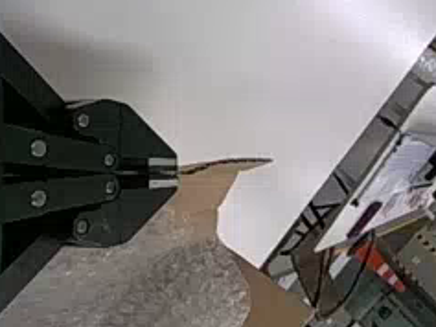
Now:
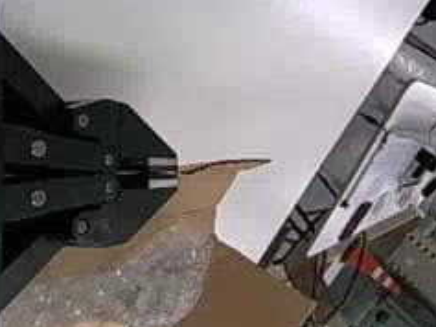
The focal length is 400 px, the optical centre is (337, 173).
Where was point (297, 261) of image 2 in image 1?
[304, 254]
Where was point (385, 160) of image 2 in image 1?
[398, 162]
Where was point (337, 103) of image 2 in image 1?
[355, 109]
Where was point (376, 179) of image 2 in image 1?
[388, 179]
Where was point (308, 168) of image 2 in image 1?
[323, 168]
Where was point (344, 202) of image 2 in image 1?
[355, 201]
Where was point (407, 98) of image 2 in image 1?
[424, 101]
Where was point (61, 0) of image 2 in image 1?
[104, 12]
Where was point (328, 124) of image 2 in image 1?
[345, 128]
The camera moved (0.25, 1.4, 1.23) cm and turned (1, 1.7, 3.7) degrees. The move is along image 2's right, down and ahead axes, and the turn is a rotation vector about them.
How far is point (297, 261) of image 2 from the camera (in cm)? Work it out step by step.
In image 1: (304, 254)
Lens distortion: small
Corrected for the turn = (304, 254) rotated by (-1, -1.7, -3.7) degrees = (297, 264)
Disparity in y = 264 - 261 = 3 px, too small to triangulate
Depth ≈ 211.2 cm
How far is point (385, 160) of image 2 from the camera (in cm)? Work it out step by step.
In image 1: (398, 162)
Lens distortion: small
Corrected for the turn = (398, 162) rotated by (-1, -1.7, -3.7) degrees = (385, 165)
Disparity in y = 165 - 160 = 5 px, too small to triangulate
Depth ≈ 115.3 cm
